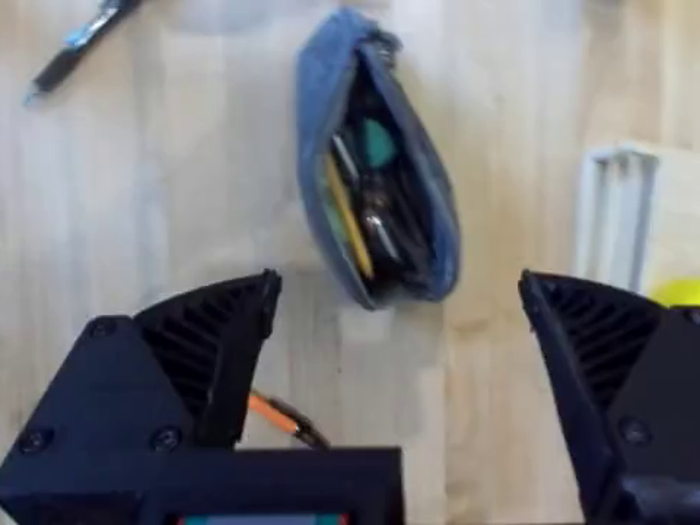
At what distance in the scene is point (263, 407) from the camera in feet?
1.461

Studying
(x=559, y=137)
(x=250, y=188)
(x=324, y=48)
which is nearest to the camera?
(x=324, y=48)

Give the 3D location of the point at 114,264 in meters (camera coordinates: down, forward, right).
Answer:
(0.002, 0.431, -0.182)

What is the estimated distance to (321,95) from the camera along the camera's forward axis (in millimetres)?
380

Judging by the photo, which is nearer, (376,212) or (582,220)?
(376,212)

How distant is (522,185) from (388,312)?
6.73 inches

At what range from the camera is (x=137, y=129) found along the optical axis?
43.1cm

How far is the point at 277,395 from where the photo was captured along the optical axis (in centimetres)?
45.4

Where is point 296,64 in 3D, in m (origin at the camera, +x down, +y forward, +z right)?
(-0.163, 0.443, -0.043)

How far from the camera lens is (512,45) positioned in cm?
47.5

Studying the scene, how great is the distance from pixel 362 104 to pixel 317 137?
0.182 feet

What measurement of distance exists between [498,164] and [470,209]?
0.050m

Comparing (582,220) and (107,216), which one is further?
(582,220)

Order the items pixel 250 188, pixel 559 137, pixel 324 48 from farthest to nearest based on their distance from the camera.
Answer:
1. pixel 559 137
2. pixel 250 188
3. pixel 324 48

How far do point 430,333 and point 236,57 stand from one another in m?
0.283

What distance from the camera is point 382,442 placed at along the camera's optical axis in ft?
1.538

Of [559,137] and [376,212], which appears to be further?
[559,137]

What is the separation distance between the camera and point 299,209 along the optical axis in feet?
1.481

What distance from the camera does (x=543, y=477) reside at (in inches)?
19.48

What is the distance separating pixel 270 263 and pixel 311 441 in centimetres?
15.3

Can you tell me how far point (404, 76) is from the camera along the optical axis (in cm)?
46.1

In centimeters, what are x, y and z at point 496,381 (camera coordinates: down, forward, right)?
(11.0, 48.4, 13.5)
